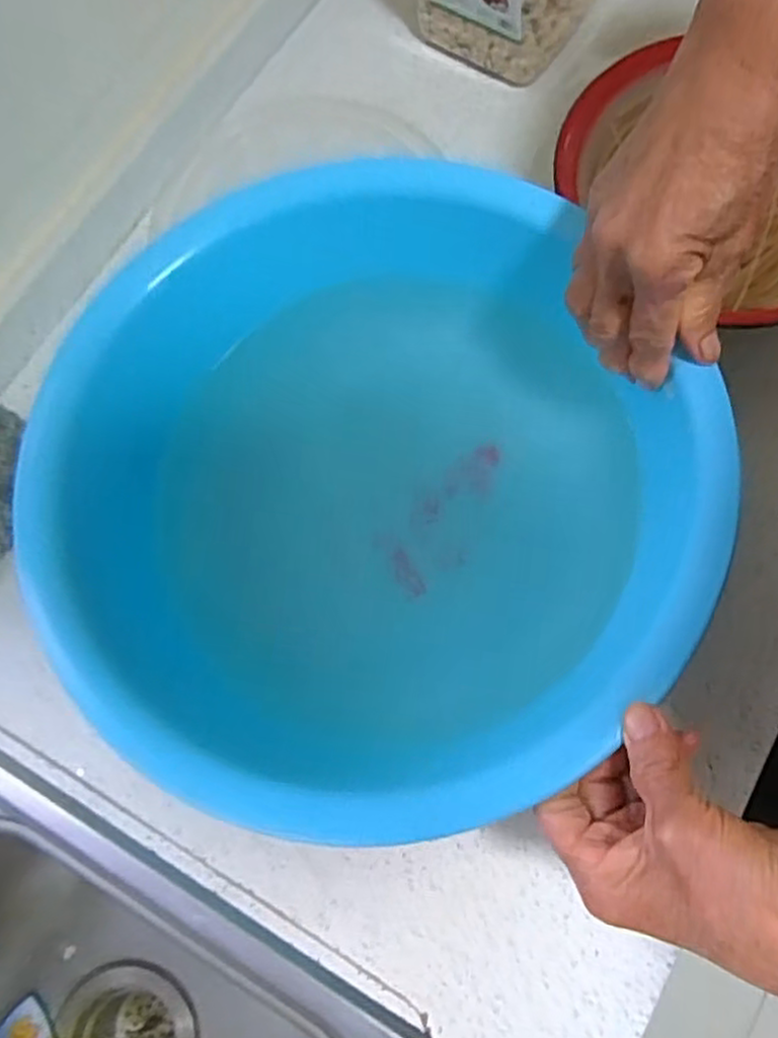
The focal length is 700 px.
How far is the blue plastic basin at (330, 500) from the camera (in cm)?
40.5
